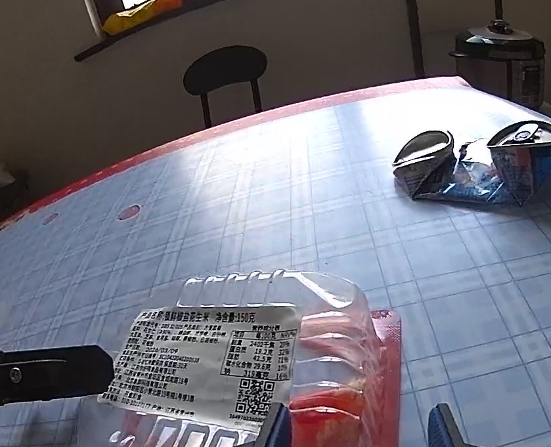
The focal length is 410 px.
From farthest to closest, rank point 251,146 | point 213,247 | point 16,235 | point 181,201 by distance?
point 16,235, point 251,146, point 181,201, point 213,247

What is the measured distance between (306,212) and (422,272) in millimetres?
106

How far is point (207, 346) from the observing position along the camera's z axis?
14.7cm

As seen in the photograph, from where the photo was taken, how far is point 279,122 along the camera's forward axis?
471 millimetres

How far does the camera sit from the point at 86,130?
4.092 feet

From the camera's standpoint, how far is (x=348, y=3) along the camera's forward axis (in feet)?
3.821

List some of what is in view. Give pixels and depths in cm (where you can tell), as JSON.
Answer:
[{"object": "crushed blue can", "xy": [482, 161], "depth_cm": 25.8}, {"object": "clear plastic clamshell container", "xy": [255, 384]}]

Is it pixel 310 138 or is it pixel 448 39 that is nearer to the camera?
pixel 310 138

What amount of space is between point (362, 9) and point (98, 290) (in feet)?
4.022

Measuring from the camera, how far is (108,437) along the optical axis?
13.1cm

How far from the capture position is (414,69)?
4.239 ft

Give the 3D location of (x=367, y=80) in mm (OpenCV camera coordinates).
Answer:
(289, -502, 1310)

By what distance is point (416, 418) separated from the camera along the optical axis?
0.141m

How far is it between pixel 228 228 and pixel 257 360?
0.580 feet

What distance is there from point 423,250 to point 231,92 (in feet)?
3.732

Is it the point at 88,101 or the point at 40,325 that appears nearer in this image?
the point at 40,325

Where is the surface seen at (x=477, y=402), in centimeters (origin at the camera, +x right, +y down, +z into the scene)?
(8.1, 7.1, 13.6)

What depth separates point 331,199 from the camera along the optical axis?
0.295 meters
